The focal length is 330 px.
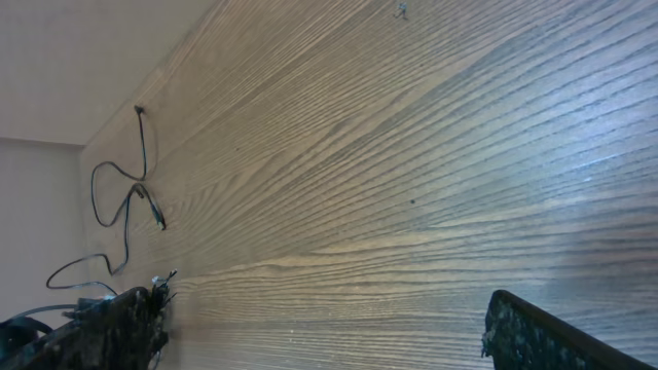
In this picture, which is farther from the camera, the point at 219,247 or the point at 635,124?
the point at 219,247

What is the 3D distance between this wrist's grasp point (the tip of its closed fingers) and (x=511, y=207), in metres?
0.200

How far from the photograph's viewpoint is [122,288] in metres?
0.693

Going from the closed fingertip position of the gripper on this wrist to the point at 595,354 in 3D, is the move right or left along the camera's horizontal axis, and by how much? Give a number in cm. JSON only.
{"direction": "right", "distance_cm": 4.9}

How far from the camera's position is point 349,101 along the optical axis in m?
0.333

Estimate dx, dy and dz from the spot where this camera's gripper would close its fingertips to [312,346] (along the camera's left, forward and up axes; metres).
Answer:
(0.016, 0.269, -0.144)

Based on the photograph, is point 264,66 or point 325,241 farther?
point 264,66

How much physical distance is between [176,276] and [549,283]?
524 mm

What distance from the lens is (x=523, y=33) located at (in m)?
0.237

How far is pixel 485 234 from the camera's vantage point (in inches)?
9.95

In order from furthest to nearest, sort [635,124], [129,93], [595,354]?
1. [129,93]
2. [635,124]
3. [595,354]

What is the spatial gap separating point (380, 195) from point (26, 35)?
0.554 meters

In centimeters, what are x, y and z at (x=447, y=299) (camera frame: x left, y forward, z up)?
(-9.9, 27.1, -9.5)

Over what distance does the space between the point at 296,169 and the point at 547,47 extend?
0.250 meters

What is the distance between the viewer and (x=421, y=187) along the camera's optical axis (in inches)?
11.21

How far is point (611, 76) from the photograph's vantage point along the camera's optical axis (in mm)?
207

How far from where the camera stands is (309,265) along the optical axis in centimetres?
36.5

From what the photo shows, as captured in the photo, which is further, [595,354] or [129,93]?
[129,93]

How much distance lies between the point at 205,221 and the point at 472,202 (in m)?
0.379

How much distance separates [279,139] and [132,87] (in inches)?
16.90

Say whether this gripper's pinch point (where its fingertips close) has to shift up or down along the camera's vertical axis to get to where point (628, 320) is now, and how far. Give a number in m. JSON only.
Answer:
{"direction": "down", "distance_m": 0.049}

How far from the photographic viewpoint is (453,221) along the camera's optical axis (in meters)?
0.268

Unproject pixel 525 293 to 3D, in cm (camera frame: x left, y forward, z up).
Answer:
(-14.2, 23.6, -7.8)

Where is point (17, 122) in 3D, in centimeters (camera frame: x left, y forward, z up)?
(63.9, 68.6, 12.5)

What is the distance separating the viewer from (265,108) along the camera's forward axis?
41.0 centimetres

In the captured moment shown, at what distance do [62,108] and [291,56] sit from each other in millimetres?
568

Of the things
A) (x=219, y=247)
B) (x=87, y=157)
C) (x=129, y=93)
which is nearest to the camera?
(x=219, y=247)
